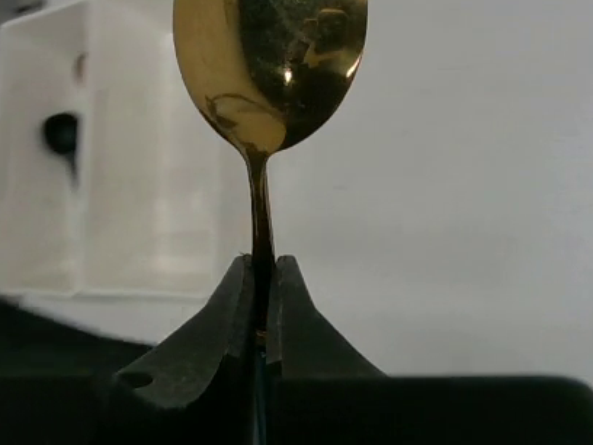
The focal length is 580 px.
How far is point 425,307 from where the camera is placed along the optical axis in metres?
0.429

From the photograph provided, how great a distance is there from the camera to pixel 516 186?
40.2 cm

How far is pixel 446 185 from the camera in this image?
426 mm

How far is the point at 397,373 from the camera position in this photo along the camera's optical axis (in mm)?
435

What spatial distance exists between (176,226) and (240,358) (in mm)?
473

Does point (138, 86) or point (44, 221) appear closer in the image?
point (138, 86)

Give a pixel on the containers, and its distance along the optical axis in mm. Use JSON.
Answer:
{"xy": [112, 147], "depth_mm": 499}

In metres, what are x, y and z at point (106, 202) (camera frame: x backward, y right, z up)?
(-0.487, -0.162, 0.017)

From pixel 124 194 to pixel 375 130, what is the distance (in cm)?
22.8

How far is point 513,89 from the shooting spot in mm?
406

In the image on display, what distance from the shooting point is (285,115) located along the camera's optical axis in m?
0.112

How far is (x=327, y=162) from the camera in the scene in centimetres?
47.4

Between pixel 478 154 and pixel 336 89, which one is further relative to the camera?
pixel 478 154

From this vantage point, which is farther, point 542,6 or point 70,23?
point 70,23

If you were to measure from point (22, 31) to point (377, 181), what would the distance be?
0.388 m

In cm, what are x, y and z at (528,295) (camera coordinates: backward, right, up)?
(-39.5, 15.8, -5.0)

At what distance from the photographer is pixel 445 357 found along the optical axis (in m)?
0.420

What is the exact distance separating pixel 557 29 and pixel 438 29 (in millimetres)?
85
